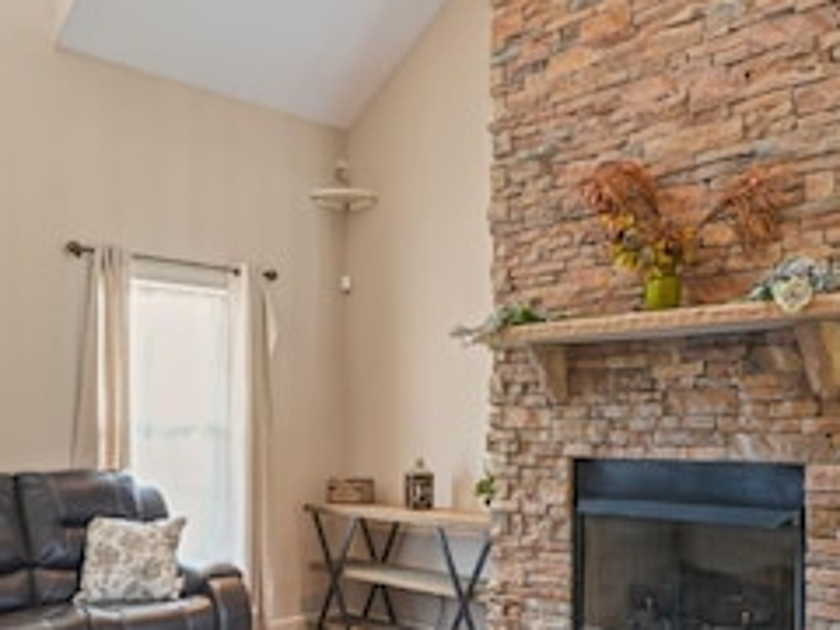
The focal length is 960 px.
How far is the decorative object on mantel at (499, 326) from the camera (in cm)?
384.2
